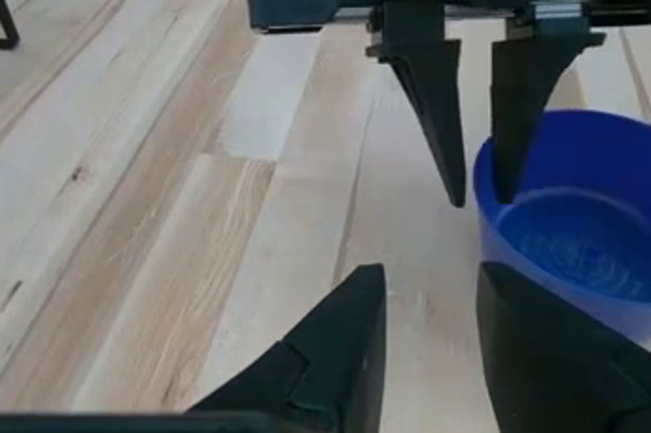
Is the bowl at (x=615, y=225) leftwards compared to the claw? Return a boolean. False
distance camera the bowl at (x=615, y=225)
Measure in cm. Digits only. 29.3
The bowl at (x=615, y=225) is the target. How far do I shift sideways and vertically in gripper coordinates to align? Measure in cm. right: 10.2 / down: 6.2
